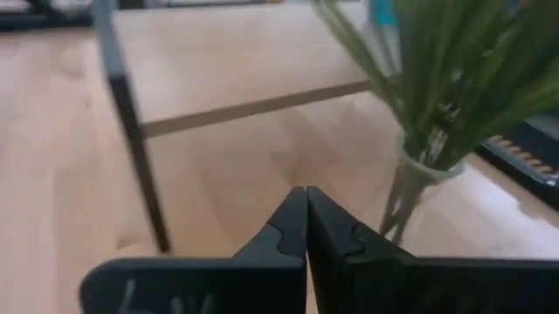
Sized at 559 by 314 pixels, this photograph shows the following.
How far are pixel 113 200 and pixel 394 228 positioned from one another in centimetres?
28.0

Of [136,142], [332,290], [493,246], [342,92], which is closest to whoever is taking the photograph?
[332,290]

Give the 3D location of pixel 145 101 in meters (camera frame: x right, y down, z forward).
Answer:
(-0.085, -0.035, 0.179)

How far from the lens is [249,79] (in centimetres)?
21.5

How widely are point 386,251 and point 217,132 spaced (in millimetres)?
356

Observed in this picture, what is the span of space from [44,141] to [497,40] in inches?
17.67

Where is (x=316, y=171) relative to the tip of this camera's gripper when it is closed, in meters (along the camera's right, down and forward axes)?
(0.037, 0.001, 0.252)

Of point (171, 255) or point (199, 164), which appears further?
point (199, 164)

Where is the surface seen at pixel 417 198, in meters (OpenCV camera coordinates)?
(0.107, 0.033, 0.217)

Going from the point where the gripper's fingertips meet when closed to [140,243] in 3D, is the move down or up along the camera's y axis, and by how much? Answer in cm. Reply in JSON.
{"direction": "down", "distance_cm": 6.5}

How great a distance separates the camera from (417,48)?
164 millimetres

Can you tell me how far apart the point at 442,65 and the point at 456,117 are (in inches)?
1.28

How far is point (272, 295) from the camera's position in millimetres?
34

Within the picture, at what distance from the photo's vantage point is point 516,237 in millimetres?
317

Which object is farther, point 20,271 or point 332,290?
point 20,271

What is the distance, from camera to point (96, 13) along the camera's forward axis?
0.671ft

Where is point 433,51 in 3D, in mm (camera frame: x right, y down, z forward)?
(87, -59, 158)

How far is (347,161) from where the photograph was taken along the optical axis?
15.01 inches

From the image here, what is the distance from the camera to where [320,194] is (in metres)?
0.096

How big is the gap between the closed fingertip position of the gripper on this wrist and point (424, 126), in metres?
0.119

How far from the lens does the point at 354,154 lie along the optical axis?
39.3 cm

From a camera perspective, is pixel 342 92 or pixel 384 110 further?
pixel 384 110

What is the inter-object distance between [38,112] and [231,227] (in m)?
0.322

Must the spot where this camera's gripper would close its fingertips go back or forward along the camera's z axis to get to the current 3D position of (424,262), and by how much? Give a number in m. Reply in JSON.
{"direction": "back", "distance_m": 0.072}

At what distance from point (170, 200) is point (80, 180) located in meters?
0.103

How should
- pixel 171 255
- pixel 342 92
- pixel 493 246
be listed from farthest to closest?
pixel 493 246 > pixel 171 255 > pixel 342 92

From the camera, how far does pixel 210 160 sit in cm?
35.6
